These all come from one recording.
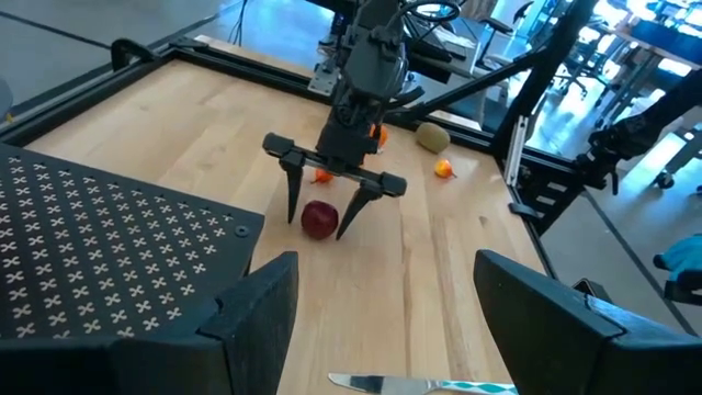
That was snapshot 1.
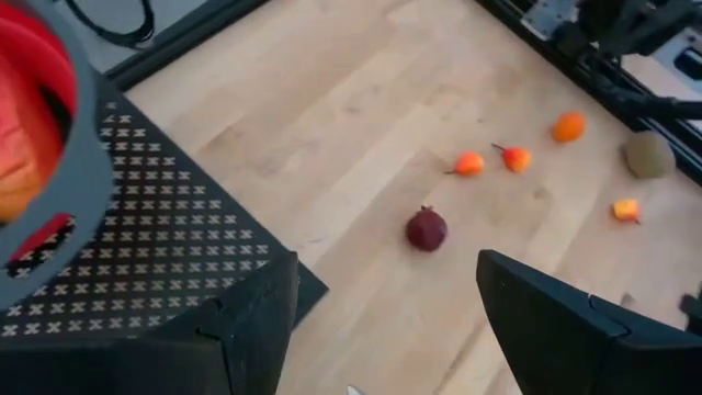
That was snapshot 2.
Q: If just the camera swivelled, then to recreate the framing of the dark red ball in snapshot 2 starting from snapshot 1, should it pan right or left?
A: left
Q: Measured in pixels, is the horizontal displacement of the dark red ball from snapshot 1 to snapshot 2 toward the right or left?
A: right
